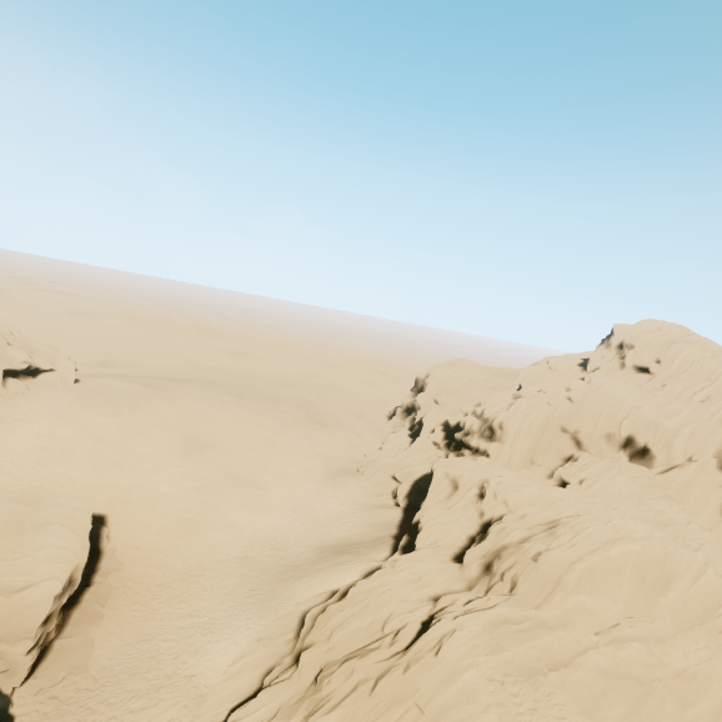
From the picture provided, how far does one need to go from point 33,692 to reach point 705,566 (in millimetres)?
34685

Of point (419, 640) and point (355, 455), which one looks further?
point (355, 455)

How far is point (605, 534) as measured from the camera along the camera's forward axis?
2044 centimetres

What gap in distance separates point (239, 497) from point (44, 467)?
15.7 metres

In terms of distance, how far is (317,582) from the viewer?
94.3 ft

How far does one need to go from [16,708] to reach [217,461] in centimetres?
2251

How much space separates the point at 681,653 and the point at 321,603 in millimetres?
19191

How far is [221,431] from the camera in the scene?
151 ft

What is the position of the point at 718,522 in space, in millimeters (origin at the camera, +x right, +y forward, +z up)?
(26006, 29409, -11840)

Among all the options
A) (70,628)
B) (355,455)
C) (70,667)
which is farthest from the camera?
(355,455)

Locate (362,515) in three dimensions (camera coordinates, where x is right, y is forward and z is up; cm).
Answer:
(16, 4078, -1589)

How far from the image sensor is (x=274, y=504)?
3874 cm

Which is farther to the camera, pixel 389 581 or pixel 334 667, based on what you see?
pixel 389 581

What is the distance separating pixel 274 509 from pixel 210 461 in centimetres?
814

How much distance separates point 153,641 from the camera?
76.9 feet

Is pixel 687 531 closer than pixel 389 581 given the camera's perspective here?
No

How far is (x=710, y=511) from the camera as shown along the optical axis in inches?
1193

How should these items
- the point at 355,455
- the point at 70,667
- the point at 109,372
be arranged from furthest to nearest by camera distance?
the point at 109,372, the point at 355,455, the point at 70,667

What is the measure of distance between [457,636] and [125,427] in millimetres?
35987

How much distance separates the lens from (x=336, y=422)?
68.4m

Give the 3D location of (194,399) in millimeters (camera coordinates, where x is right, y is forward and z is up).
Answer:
(-21735, 51607, -5082)

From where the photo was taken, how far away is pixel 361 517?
132 ft

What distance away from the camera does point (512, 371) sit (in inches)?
2704
